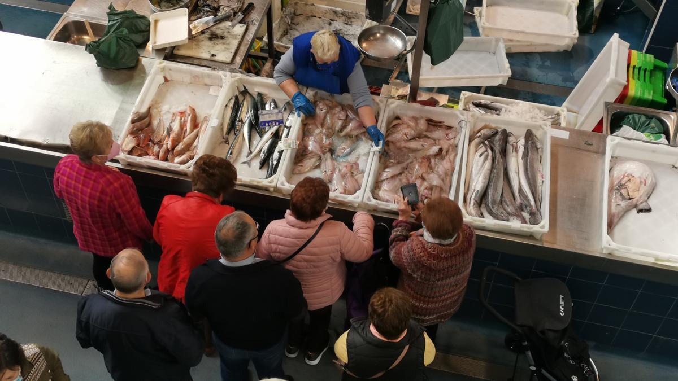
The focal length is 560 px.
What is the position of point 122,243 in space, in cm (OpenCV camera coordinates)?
(-141, 34, 362)

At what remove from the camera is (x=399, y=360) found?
271 centimetres

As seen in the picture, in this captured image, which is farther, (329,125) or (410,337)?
(329,125)

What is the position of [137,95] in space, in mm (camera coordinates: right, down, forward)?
(-1555, -731, 4301)

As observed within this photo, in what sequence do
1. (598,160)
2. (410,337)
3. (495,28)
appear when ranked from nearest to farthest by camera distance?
(410,337) < (598,160) < (495,28)

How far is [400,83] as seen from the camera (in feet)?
16.6

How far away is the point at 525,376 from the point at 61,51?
4418 mm

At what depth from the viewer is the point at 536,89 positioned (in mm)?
6199

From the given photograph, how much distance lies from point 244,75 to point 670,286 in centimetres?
333

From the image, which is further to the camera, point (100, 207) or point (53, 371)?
point (100, 207)

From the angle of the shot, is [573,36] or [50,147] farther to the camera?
[573,36]

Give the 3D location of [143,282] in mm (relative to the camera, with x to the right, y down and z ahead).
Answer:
(-930, 439, 2660)

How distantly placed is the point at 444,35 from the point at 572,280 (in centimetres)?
184

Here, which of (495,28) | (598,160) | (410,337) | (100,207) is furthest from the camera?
(495,28)

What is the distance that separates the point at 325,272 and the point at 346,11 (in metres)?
4.07

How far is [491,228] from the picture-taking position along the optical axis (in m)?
3.62

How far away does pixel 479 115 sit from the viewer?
4109mm

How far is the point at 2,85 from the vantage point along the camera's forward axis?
432 cm

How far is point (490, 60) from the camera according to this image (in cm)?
577

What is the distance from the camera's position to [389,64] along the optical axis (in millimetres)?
6207

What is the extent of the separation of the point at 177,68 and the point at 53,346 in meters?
2.23

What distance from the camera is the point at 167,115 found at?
4207mm

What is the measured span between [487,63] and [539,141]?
1.97 metres
